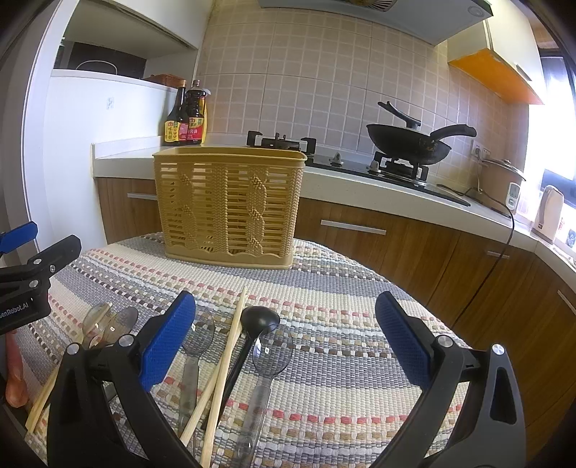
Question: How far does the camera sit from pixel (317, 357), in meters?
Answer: 0.178 m.

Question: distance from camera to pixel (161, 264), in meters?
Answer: 0.270 m.

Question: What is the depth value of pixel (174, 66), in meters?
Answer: 0.760 m.

